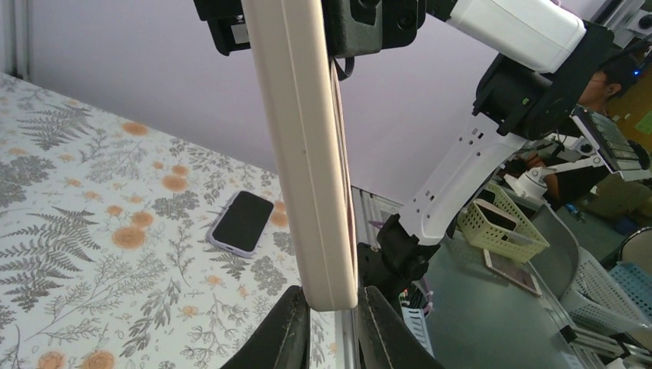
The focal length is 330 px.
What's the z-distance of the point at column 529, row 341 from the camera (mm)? 659
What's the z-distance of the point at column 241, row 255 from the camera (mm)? 520
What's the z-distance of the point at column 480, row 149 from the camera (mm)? 423
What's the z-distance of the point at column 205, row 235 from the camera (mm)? 523
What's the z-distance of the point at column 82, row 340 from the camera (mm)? 343
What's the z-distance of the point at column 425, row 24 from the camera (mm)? 650
